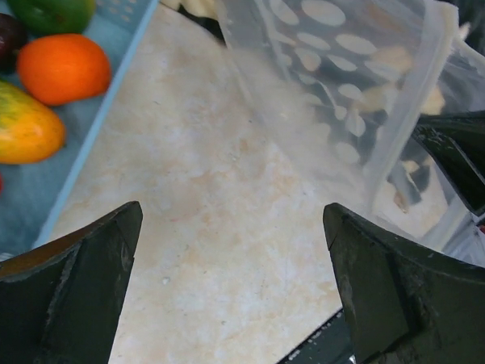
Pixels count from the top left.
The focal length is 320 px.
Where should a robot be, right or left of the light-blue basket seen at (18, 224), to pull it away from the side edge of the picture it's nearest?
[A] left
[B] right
B
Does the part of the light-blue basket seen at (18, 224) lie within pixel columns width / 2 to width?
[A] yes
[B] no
B
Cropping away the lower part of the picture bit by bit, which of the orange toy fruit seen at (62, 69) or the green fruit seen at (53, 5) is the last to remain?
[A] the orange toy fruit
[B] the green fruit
B
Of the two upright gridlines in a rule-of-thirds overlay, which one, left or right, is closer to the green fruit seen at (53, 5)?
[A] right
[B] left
B
